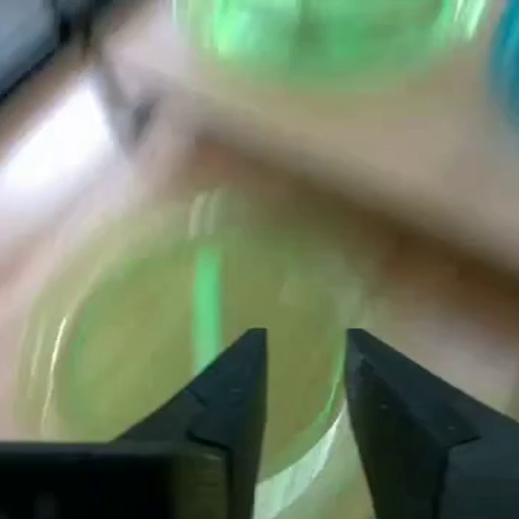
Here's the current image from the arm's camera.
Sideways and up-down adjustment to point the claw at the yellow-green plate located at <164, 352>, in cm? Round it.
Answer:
6 cm to the left, 5 cm down
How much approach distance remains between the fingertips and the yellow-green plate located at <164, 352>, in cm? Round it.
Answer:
~9 cm
